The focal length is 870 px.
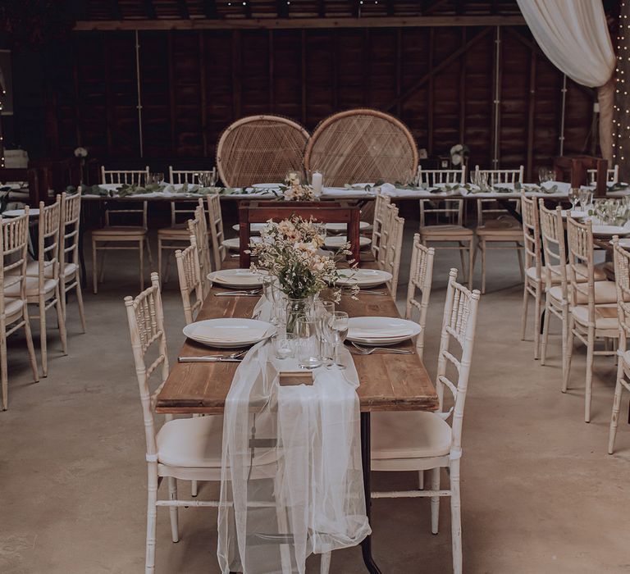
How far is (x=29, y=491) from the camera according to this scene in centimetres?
359

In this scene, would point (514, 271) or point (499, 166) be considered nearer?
point (514, 271)

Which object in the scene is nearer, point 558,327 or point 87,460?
point 87,460

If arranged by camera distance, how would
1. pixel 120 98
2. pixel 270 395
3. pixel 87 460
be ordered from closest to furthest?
1. pixel 270 395
2. pixel 87 460
3. pixel 120 98

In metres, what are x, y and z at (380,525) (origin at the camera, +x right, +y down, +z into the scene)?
(0.25, 0.91, 3.31)

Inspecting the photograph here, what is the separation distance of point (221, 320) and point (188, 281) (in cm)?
49

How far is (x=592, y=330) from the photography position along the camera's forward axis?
14.1 feet

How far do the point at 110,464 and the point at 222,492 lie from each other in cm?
144

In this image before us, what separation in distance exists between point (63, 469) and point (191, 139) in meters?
8.55

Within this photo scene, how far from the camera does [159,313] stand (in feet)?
10.2

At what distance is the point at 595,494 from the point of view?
140 inches

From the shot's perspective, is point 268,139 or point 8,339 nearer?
point 8,339

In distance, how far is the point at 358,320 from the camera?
323cm

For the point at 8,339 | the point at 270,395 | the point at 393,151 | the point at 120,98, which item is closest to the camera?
the point at 270,395

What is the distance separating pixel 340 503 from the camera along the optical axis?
258 centimetres

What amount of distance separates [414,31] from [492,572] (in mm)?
9761

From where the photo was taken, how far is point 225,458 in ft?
8.45

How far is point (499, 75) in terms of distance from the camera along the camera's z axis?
11.7 metres

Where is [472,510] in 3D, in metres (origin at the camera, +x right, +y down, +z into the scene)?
(0.62, 0.88, 3.42)

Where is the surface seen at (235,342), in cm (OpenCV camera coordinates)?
(-27, 19, 293)

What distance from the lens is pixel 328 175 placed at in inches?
304

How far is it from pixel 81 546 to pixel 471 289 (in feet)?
14.9

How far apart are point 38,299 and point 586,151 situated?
29.1 feet
